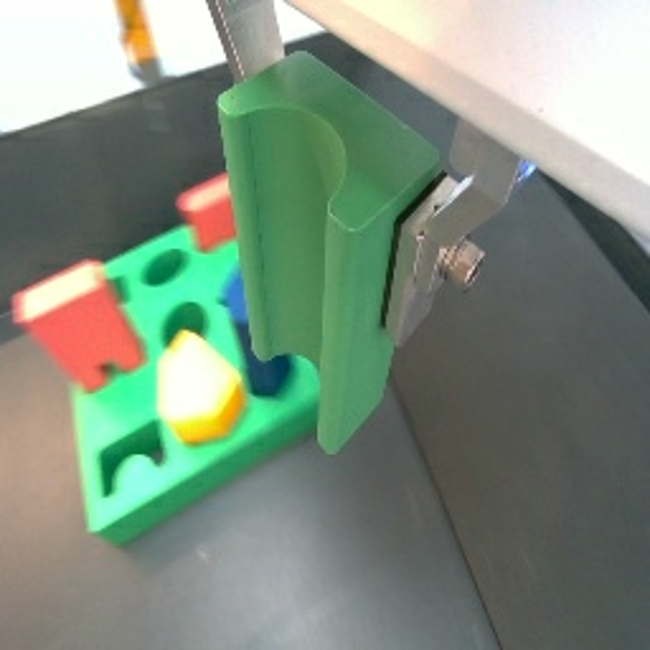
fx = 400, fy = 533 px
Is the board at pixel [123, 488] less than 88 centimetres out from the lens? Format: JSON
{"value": true}

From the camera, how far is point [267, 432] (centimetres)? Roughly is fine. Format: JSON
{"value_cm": 38}

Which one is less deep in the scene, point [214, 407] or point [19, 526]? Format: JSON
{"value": "point [214, 407]"}

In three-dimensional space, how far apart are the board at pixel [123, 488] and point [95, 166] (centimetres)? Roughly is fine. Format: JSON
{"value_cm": 28}

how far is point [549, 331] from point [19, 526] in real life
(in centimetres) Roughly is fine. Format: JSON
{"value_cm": 52}

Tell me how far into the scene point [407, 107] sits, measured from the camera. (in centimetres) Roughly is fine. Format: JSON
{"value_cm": 46}

